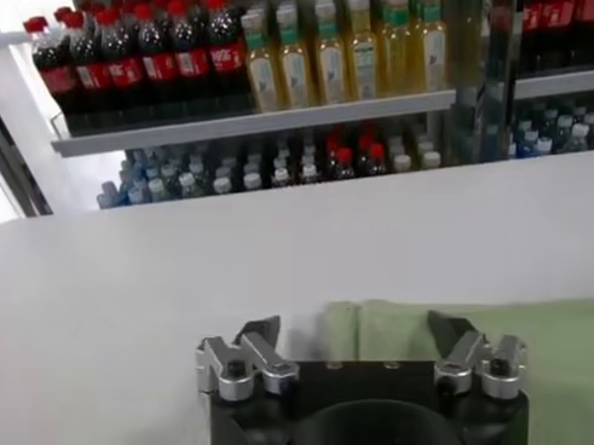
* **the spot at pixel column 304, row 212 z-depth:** 35.3 cm
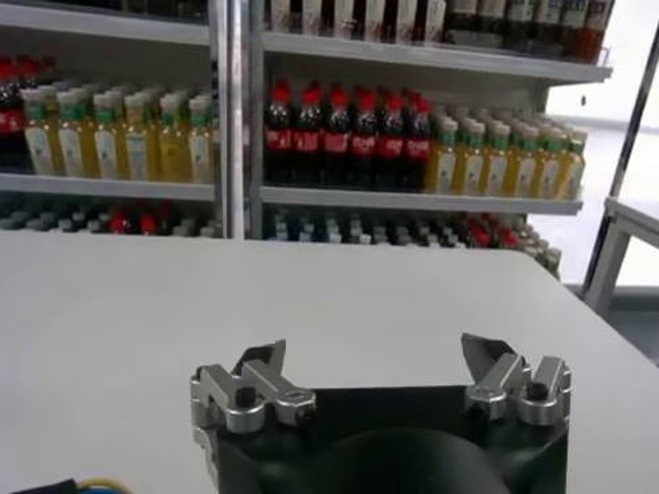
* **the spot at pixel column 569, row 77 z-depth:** 109.3 cm
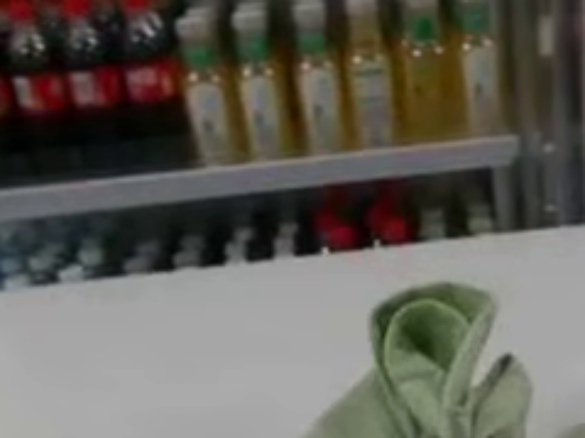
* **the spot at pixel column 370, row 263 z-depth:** 56.5 cm
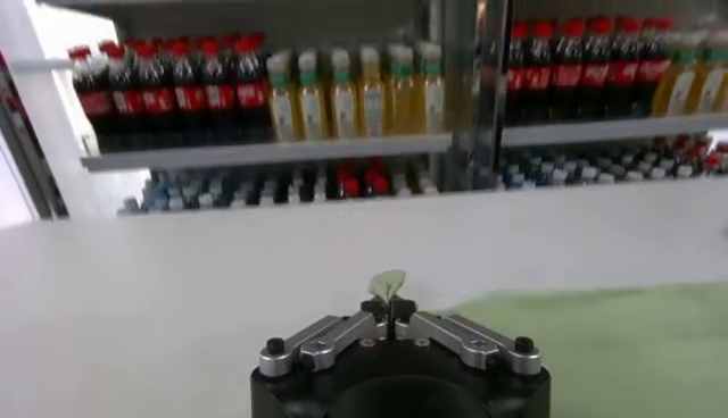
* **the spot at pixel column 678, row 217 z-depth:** 36.3 cm
